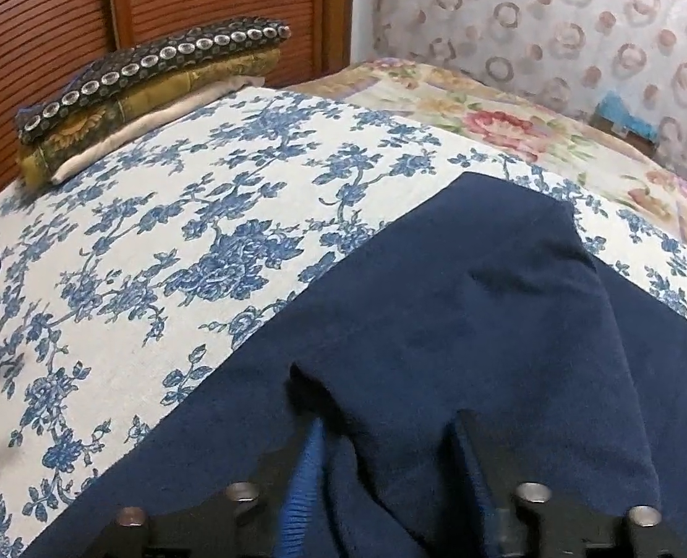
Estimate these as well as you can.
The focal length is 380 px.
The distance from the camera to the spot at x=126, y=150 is 302 mm.
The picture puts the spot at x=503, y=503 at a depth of 65 mm.
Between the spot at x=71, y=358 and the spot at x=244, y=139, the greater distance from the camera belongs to the spot at x=244, y=139.
